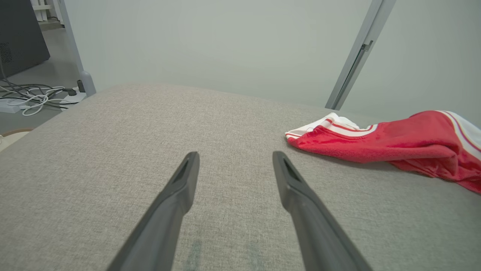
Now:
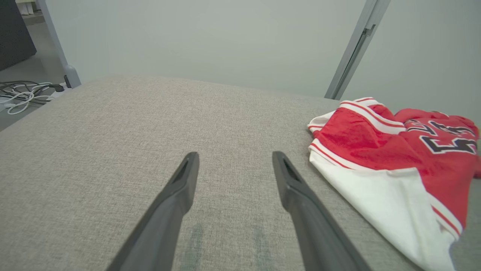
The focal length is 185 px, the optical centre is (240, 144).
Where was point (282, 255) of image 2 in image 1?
[283, 236]
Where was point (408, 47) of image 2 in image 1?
[404, 61]
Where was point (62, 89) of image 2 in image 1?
[75, 93]
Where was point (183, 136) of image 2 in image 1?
[198, 138]
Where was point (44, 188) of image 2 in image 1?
[82, 177]
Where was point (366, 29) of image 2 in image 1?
[364, 44]
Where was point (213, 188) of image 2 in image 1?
[225, 181]
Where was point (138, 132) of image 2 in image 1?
[158, 133]
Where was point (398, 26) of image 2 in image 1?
[394, 41]
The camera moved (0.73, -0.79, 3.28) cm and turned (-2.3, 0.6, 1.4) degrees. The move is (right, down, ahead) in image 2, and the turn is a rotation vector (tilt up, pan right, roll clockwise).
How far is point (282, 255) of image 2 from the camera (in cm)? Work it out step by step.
Same point in image 1: (283, 236)
Lens distortion: small
Corrected for the turn = (283, 236) rotated by (2.3, -0.6, -1.4) degrees = (282, 226)
Disparity in y = 226 - 255 = -29 px
Pixels from centre = 226 - 144 = 82 px
Depth = (focal length * move down - pixels from centre * move ahead) / disparity = (185 * (-0.79) - 82 * 3.28) / (-29) = (-146.15 - 268.96) / (-29) = -415.11 / (-29) = 14.3 cm
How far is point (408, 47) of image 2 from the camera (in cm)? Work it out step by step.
Same point in image 1: (404, 61)
Lens distortion: too large to triangulate
Estimated depth ~ 57.0 cm
